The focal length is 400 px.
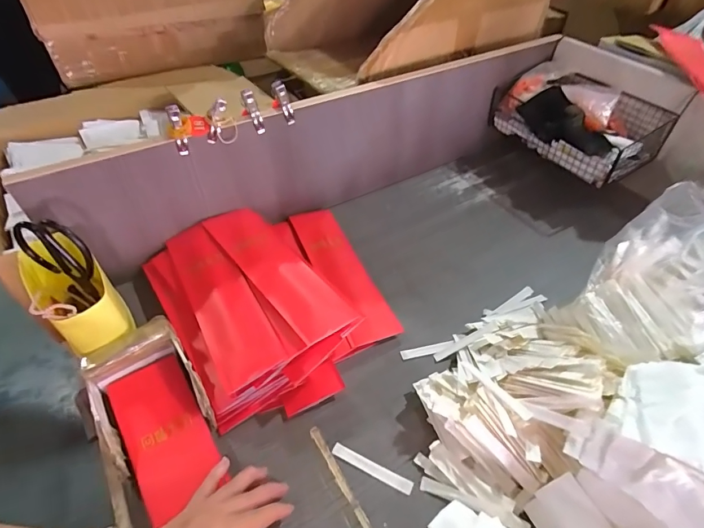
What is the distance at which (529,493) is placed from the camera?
409mm

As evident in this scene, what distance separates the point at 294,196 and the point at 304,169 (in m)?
0.052

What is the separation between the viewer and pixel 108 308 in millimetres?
444

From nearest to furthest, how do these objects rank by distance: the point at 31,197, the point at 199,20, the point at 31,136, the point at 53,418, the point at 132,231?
the point at 31,197 < the point at 132,231 < the point at 31,136 < the point at 199,20 < the point at 53,418

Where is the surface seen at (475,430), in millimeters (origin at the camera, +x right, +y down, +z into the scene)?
(127, 171, 414)

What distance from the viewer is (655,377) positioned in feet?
1.262

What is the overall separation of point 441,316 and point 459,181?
0.340 metres

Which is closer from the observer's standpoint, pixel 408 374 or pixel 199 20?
pixel 408 374

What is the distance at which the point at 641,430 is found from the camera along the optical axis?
0.349 metres

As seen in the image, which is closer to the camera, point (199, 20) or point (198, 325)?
point (198, 325)

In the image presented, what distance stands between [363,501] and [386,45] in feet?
2.112

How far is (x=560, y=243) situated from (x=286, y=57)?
0.705 meters

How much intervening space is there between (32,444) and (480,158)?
1395 mm

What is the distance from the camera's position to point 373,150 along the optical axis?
2.287ft

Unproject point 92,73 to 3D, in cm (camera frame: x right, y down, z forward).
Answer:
(-63.9, -47.0, 99.1)

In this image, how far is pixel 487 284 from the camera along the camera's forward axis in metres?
0.609

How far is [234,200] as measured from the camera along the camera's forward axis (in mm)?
622

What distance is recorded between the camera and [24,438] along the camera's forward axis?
110.3 centimetres

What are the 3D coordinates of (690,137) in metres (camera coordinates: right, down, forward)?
(0.555, -0.207, 0.659)

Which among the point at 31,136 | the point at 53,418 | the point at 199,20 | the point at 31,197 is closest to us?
the point at 31,197

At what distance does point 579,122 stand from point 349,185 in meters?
0.411

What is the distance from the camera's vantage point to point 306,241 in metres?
0.649

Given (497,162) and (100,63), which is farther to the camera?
(100,63)
